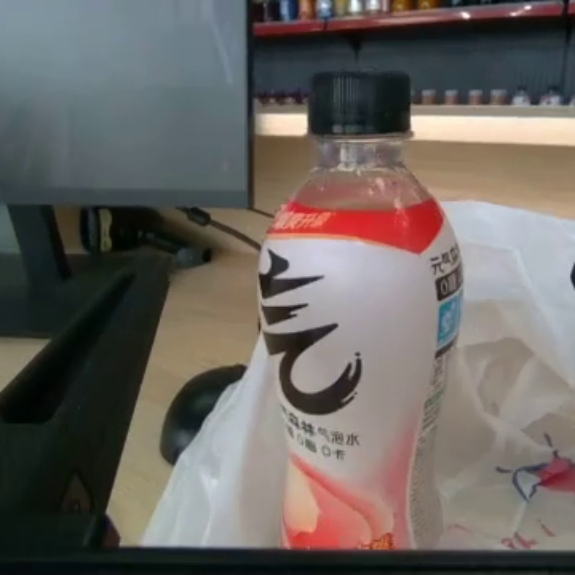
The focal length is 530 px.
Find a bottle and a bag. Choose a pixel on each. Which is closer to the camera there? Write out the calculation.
Bottle: at (361, 269), depth ≈ 13.5 cm
Bag: at (547, 489), depth ≈ 27.9 cm
Depths: 13.5 < 27.9
Answer: bottle
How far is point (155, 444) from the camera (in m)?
0.325
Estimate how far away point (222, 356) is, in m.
0.420
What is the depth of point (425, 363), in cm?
14.8
